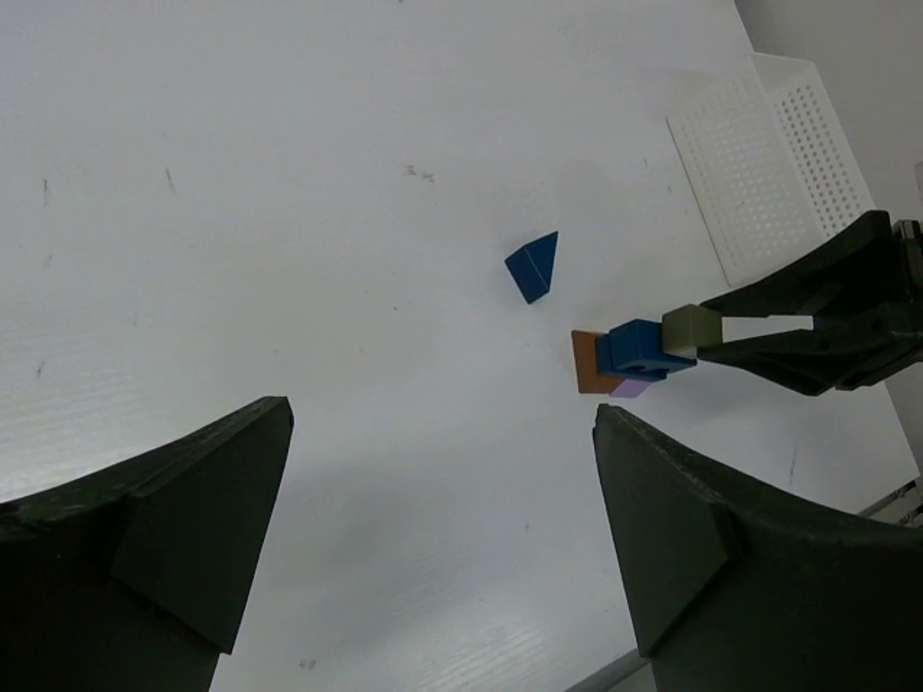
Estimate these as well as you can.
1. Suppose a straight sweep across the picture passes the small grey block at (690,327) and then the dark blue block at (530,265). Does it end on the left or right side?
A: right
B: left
B
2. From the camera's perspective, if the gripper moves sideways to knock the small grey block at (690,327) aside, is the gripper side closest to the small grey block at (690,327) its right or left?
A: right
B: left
A
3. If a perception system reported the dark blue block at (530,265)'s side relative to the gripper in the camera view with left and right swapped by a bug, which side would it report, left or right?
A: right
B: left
B
